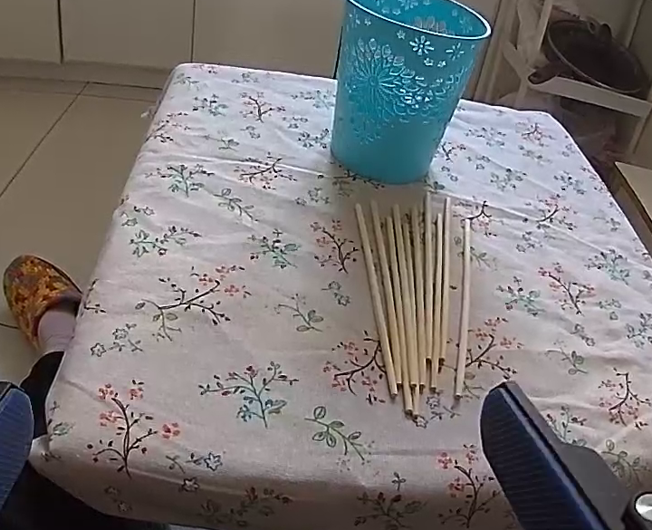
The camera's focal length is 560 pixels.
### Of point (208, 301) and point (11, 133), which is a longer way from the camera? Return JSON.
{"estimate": "point (11, 133)"}

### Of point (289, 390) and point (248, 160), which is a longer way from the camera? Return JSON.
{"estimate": "point (248, 160)"}

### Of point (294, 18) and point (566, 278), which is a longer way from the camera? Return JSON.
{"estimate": "point (294, 18)"}

